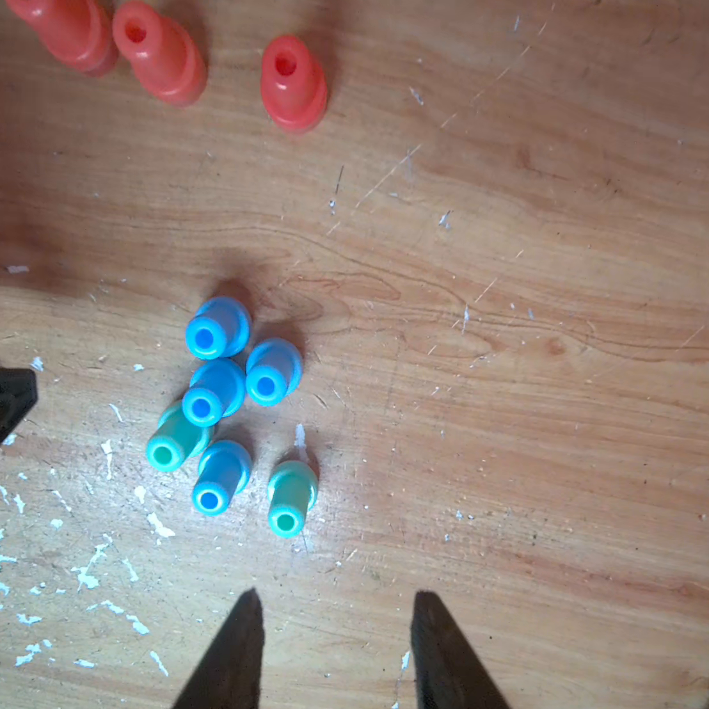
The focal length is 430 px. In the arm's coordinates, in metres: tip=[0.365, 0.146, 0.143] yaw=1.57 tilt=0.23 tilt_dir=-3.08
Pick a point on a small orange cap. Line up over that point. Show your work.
Small orange cap: pixel (154, 41)
Where the gripper would land: (346, 417)
Offset right in the picture ≈ -0.067 m
Offset up in the picture ≈ 0.140 m
Picture right, in the arm's axes = (cos(yaw), sin(yaw)) = (cos(1.57), sin(1.57)) = (0.001, 1.000)
Picture up, in the arm's axes = (-sin(yaw), cos(yaw)) = (-1.000, 0.001)
Move = offset right × picture right + offset up × picture up = -0.067 × (0.001, 1.000) + 0.140 × (-1.000, 0.001) = (-0.140, -0.067) m
New position = tip + move = (0.365, 0.146) + (-0.140, -0.067) = (0.225, 0.079) m
Length of the move = √((-0.140)² + (-0.067)²) = 0.155 m
Lined up before moving (within 0.02 m)? 0.155 ≥ 0.02, so no
